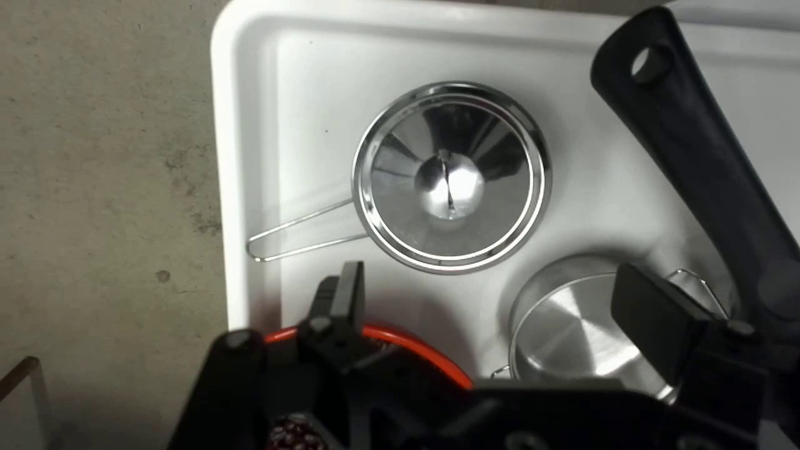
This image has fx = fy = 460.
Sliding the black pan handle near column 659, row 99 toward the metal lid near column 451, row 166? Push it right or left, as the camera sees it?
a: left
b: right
a
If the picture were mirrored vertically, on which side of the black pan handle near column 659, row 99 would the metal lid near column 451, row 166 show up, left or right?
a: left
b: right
a
